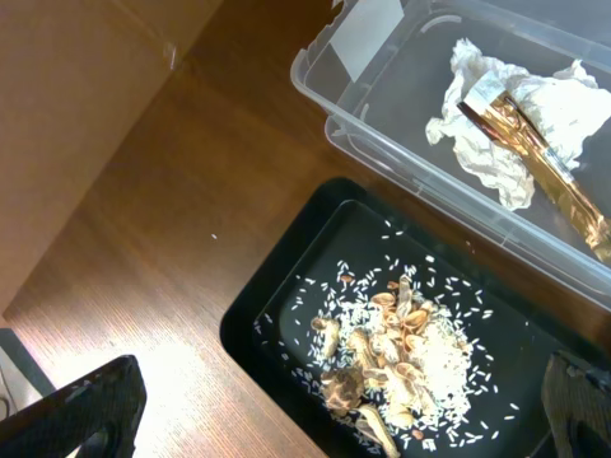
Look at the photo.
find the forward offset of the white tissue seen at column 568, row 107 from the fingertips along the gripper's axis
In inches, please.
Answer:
10.3in
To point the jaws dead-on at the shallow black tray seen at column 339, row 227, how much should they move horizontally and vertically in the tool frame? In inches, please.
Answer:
Left 0.3in; down 4.0in
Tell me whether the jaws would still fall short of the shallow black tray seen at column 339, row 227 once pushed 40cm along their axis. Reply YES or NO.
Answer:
NO
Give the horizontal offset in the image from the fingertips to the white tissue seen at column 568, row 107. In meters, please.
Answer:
Right 0.173m
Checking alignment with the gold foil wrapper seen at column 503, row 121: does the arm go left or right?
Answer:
Right
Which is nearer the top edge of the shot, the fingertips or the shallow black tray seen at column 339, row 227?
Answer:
The shallow black tray seen at column 339, row 227
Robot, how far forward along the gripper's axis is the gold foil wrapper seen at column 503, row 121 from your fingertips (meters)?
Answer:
0.258m
